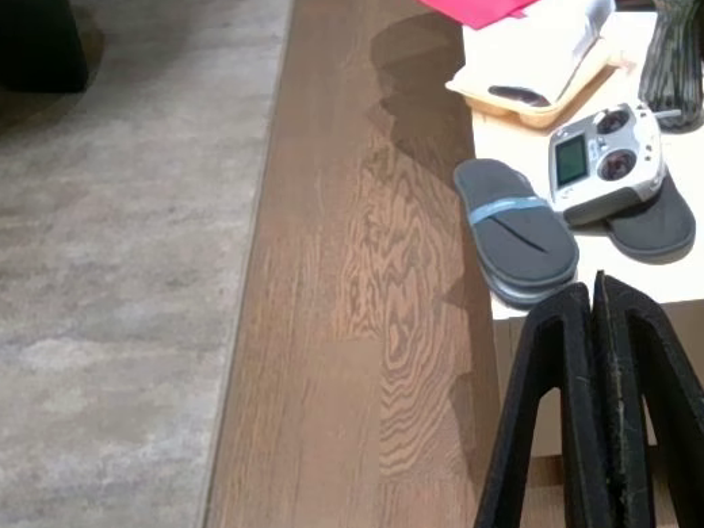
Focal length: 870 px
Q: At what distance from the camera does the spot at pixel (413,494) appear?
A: 52.4 inches
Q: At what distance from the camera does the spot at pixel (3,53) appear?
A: 91.7 inches
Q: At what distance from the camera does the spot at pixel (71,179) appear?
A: 82.4 inches
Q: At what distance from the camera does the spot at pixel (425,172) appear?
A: 75.9 inches
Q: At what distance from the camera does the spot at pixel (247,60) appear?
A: 93.8 inches
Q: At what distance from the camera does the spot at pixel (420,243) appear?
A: 69.4 inches
